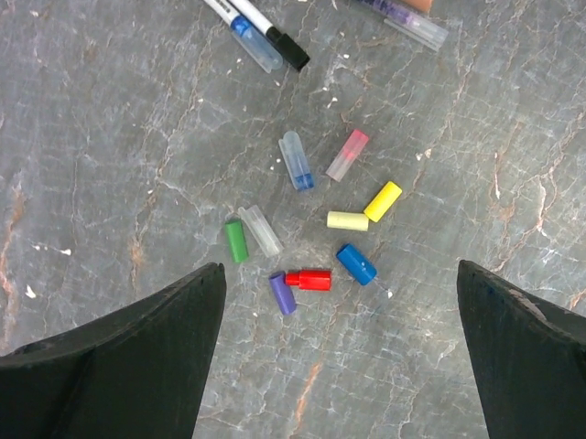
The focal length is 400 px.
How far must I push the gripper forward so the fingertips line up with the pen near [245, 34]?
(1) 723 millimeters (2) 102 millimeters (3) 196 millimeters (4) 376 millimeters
(3) 196 millimeters
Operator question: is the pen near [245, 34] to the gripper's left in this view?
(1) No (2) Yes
(2) Yes
